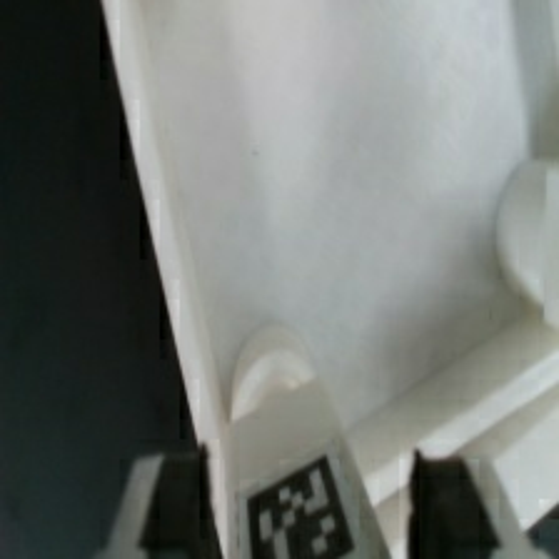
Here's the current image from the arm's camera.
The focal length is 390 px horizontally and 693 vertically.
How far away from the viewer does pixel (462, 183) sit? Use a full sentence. From the viewpoint of this photo, pixel (462, 183) is 16.2 centimeters away.
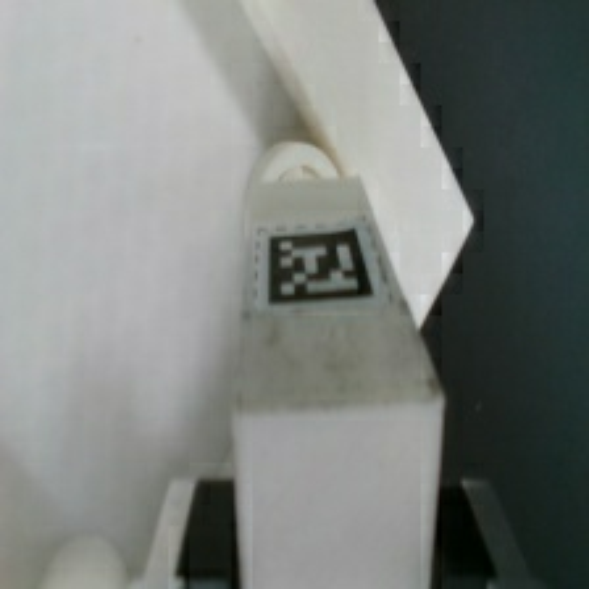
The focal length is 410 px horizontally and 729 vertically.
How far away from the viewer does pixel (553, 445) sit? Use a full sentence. From the viewpoint of this photo, pixel (553, 445) is 20.7 centimeters away.
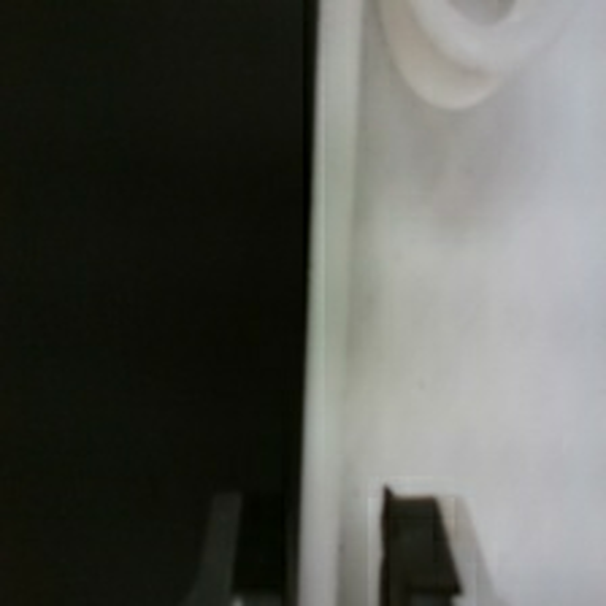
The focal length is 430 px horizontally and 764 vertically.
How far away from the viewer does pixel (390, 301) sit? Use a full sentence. From the viewpoint of this photo, pixel (390, 301) is 9.7 centimeters away.
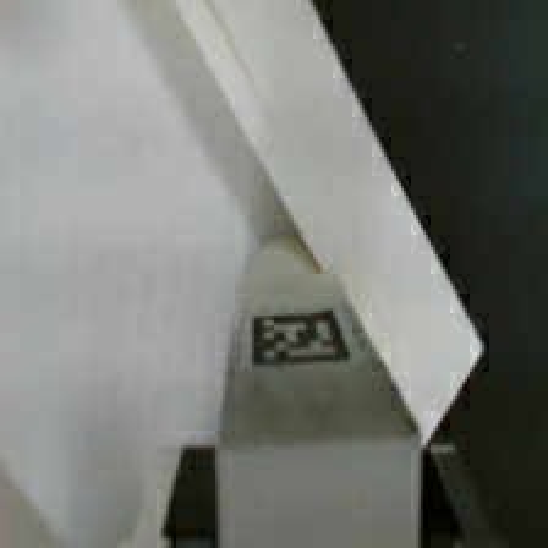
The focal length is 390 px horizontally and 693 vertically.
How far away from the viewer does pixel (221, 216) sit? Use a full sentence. From the viewpoint of this photo, pixel (221, 216) is 14.3 centimeters away.
